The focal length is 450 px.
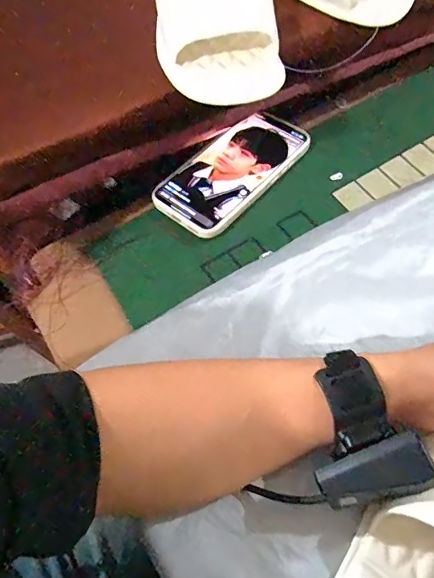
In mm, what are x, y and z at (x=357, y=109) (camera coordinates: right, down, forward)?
(159, -204, 515)

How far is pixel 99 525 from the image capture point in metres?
0.405

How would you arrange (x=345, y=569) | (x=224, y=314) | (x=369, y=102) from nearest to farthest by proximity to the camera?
(x=345, y=569)
(x=224, y=314)
(x=369, y=102)

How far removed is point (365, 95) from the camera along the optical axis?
0.515 m

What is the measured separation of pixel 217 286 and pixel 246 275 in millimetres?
27

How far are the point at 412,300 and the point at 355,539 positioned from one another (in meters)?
0.204

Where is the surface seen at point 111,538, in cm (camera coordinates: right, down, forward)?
(-9.4, 22.4, 40.6)

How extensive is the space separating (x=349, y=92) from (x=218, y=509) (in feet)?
1.457

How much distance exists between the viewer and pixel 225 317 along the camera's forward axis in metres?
0.388

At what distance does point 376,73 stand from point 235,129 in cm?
17.9

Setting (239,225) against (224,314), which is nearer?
(224,314)

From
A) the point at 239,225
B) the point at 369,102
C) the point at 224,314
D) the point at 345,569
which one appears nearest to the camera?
the point at 345,569

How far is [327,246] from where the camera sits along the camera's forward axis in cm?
40.9

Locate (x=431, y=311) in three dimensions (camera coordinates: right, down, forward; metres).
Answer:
(0.189, 0.020, 0.398)

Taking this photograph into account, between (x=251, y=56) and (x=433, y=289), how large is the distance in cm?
25.5

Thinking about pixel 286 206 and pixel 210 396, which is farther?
pixel 286 206

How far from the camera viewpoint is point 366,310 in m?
0.400

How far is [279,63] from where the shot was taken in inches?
14.31

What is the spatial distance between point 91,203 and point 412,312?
30.8 cm

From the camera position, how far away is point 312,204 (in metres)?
0.443

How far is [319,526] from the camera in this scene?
1.020 ft

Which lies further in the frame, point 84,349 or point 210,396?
point 84,349

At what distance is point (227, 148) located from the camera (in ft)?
1.518
